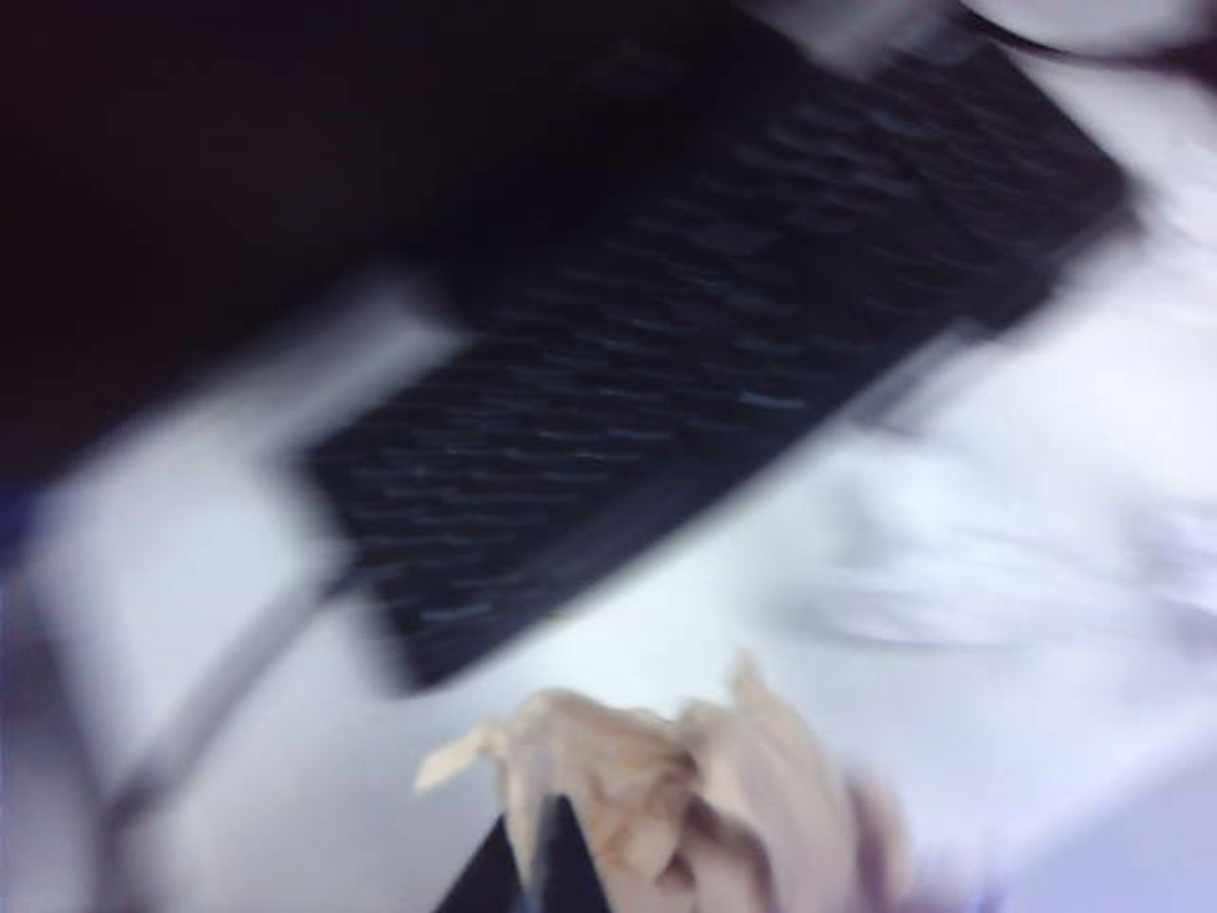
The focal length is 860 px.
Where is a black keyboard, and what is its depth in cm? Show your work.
Position in the image: (833, 217)
Edge pixels: (336, 513), (1026, 78)
Span in the image = sqrt((1026 - 336)^2 + (513 - 78)^2) = 816 px
Physical span: about 40.8 cm
Distance = focal length * physical span / span in the image = 860 * 40.8 / 816 = 43.0 cm
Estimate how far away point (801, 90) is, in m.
0.454
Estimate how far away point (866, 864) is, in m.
0.349
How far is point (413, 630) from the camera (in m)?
0.415
